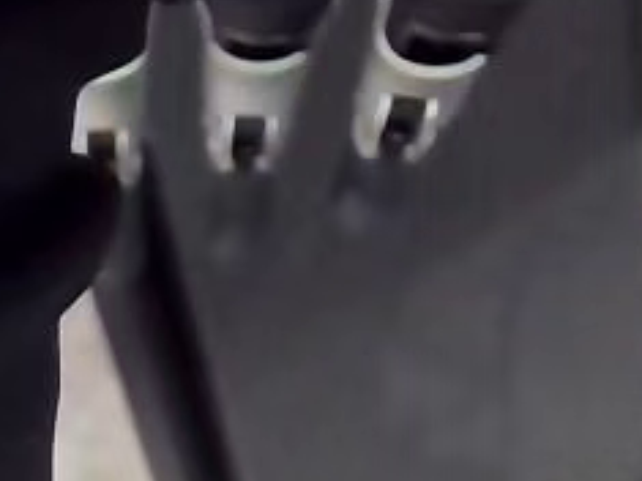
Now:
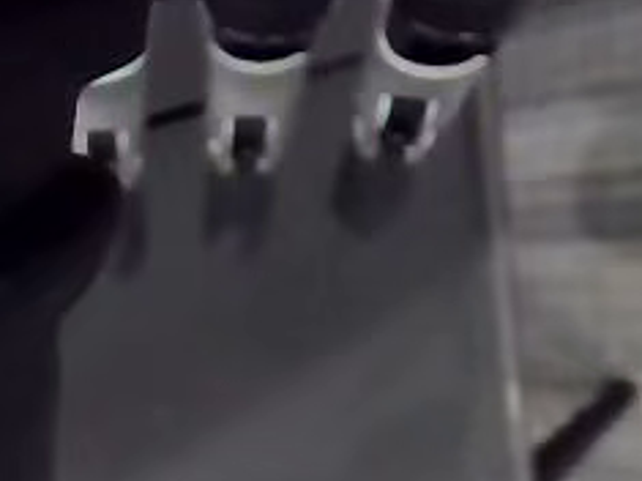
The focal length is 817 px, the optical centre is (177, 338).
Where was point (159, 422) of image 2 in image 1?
[298, 268]
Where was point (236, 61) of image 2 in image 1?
on the gripper
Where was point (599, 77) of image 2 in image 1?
out of view
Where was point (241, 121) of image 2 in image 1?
on the gripper
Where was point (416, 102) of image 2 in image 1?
on the gripper
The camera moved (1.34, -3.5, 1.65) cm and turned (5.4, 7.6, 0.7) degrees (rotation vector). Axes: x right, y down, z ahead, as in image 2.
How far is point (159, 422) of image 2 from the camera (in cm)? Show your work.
Match in image 1: (298, 268)
Lens distortion: small
Without the rotation = (298, 268) rotated by (-5.4, -7.6, -0.7) degrees = (188, 345)
Parallax in y = 345 - 422 = -77 px
Pixels from centre = 345 - 338 = 7 px
Depth = (focal length * move down - pixels from centre * move ahead) / parallax = (817 * (-3.5) - 7 * 1.65) / (-77) = (-2859.5 - 11.55) / (-77) = -2871.05 / (-77) = 37.3 cm
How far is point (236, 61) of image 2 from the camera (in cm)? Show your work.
Match in image 1: it moves with the camera, so can't triangulate
Estimated depth ≈ 15.0 cm
